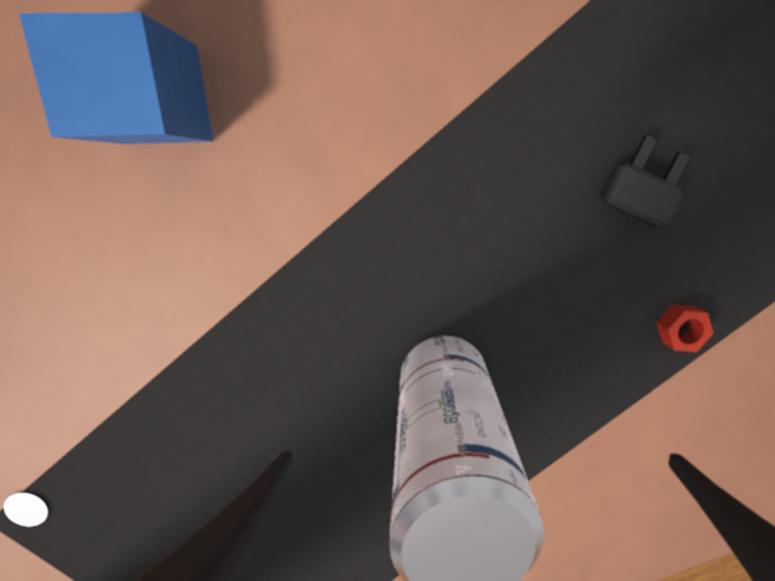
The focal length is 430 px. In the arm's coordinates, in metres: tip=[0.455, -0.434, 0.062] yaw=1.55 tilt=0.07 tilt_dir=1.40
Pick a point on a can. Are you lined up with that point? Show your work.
Can: at (458, 473)
Where the gripper would land: (442, 292)
Gap right in the picture ≈ -0.003 m
Gap up in the picture ≈ -0.025 m
Picture right, in the arm's axes = (cos(yaw), sin(yaw)) = (cos(1.55), sin(1.55)) = (0.021, 1.000)
Picture up, in the arm's axes = (-sin(yaw), cos(yaw)) = (-1.000, 0.021)
Move = gap right * picture right + gap up * picture up = -0.003 * (0.021, 1.000) + (-0.025) * (-1.000, 0.021) = (0.025, -0.004) m
Target = tip + move = (0.455, -0.434) + (0.025, -0.004) = (0.480, -0.438) m
Distance to move = sqrt(0.025^2 + (-0.004)^2) = 0.025 m
Lined up (within 0.02 m)? 0.025 >= 0.02, so no
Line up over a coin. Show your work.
Coin: at (27, 508)
Where the gripper would land: (442, 292)
Gap right in the picture ≈ -0.263 m
Gap up in the picture ≈ -0.139 m
Picture right, in the arm's axes = (cos(yaw), sin(yaw)) = (cos(1.55), sin(1.55)) = (0.021, 1.000)
Picture up, in the arm's axes = (-sin(yaw), cos(yaw)) = (-1.000, 0.021)
Move = gap right * picture right + gap up * picture up = -0.263 * (0.021, 1.000) + (-0.139) * (-1.000, 0.021) = (0.133, -0.266) m
Target = tip + move = (0.455, -0.434) + (0.133, -0.266) = (0.588, -0.700) m
Distance to move = sqrt(0.133^2 + (-0.266)^2) = 0.297 m
Already lined up (within 0.02 m)? 0.297 >= 0.02, so no
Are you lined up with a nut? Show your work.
Nut: at (694, 331)
Where the gripper would land: (442, 292)
Gap right in the picture ≈ 0.159 m
Gap up in the picture ≈ -0.025 m
Picture right, in the arm's axes = (cos(yaw), sin(yaw)) = (cos(1.55), sin(1.55)) = (0.021, 1.000)
Picture up, in the arm's axes = (-sin(yaw), cos(yaw)) = (-1.000, 0.021)
Move = gap right * picture right + gap up * picture up = 0.159 * (0.021, 1.000) + (-0.025) * (-1.000, 0.021) = (0.028, 0.158) m
Target = tip + move = (0.455, -0.434) + (0.028, 0.158) = (0.483, -0.276) m
Distance to move = sqrt(0.028^2 + 0.158^2) = 0.160 m
Lined up (within 0.02 m)? 0.160 >= 0.02, so no
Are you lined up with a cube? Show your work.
Cube: at (116, 78)
Where the gripper would land: (442, 292)
Gap right in the picture ≈ -0.137 m
Gap up in the picture ≈ 0.106 m
Picture right, in the arm's axes = (cos(yaw), sin(yaw)) = (cos(1.55), sin(1.55)) = (0.021, 1.000)
Picture up, in the arm's axes = (-sin(yaw), cos(yaw)) = (-1.000, 0.021)
Move = gap right * picture right + gap up * picture up = -0.137 * (0.021, 1.000) + 0.106 * (-1.000, 0.021) = (-0.109, -0.135) m
Target = tip + move = (0.455, -0.434) + (-0.109, -0.135) = (0.346, -0.569) m
Distance to move = sqrt((-0.109)^2 + (-0.135)^2) = 0.174 m
Lined up (within 0.02 m)? 0.174 >= 0.02, so no
